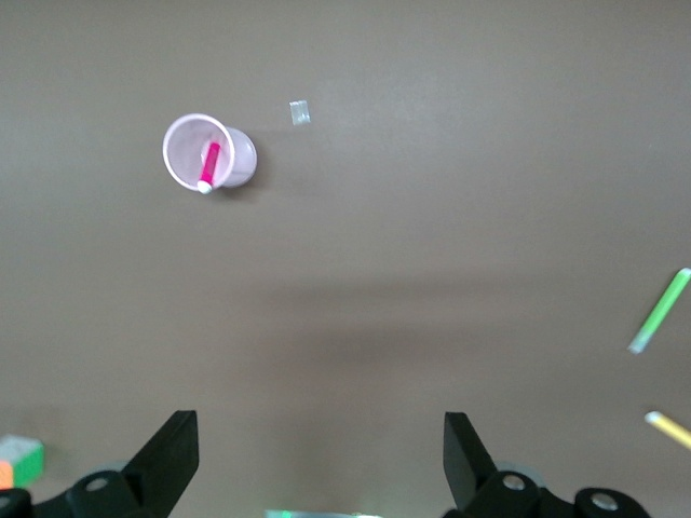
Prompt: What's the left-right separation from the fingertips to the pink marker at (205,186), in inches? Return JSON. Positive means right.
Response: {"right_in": -6.4}

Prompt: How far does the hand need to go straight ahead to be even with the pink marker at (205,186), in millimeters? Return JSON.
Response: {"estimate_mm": 348}

